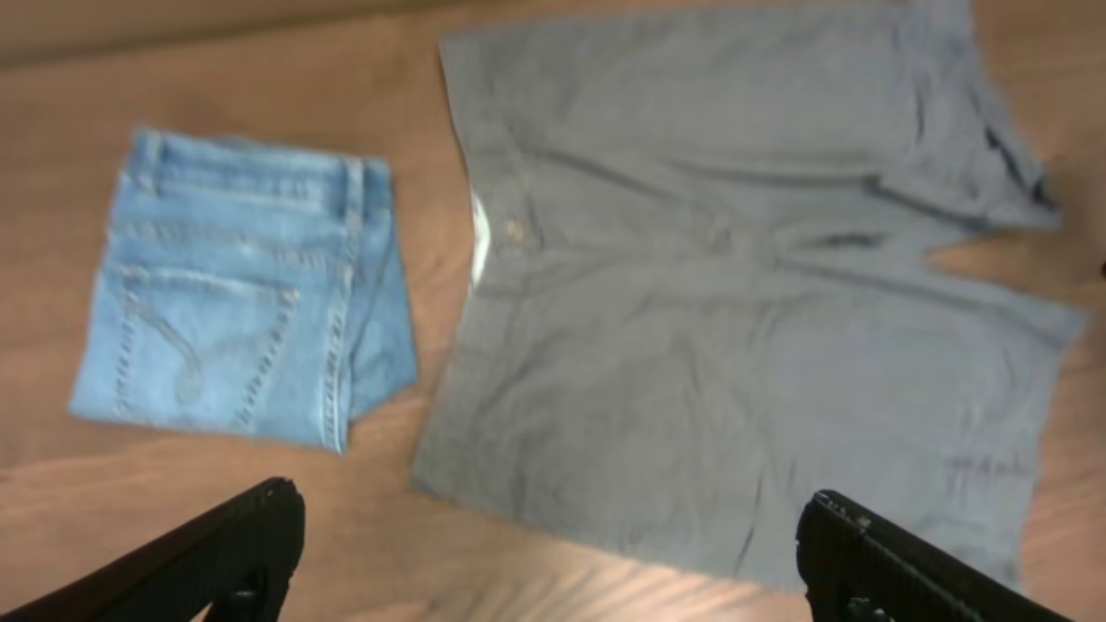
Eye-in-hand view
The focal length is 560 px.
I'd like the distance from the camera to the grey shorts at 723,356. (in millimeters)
It's 493 mm away.
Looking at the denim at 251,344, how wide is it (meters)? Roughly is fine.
That'd be about 0.24 m.
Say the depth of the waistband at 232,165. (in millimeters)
The waistband at 232,165 sits about 446 mm away.
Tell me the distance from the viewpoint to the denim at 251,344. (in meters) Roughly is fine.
It's 0.45 m away.
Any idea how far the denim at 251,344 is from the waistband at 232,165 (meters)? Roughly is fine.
They're about 0.14 m apart.
